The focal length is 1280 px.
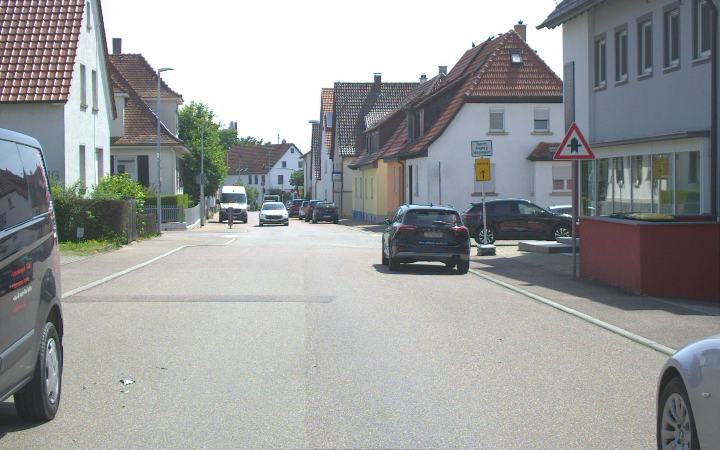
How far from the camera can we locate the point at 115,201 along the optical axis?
123ft

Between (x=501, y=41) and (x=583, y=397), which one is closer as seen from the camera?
(x=583, y=397)

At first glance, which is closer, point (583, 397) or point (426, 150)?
point (583, 397)

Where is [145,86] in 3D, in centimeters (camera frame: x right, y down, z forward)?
(-1181, -740, 7142)

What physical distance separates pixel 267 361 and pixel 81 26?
102ft

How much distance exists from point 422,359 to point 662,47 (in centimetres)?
1868

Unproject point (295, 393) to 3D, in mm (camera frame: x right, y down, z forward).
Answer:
(-504, 1387, 10367)

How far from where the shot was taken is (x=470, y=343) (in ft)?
47.1

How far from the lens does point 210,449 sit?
26.3 ft

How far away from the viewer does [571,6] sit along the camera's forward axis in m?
37.2

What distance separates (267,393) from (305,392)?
0.31 meters

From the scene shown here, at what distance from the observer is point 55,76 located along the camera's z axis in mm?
39884

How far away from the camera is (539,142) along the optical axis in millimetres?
59849

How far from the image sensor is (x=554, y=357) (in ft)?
43.3

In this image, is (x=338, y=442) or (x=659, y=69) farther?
(x=659, y=69)

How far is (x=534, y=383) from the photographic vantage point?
1117 centimetres

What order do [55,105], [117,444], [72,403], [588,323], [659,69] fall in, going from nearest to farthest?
[117,444]
[72,403]
[588,323]
[659,69]
[55,105]

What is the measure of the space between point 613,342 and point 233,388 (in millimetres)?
5935

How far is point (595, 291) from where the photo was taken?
22380mm

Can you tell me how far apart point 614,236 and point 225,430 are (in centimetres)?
1571

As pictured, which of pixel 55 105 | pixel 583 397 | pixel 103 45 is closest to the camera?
pixel 583 397

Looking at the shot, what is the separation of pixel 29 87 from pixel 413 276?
17.6 m

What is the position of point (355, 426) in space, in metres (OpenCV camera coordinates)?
(-0.02, 1.40, 8.78)
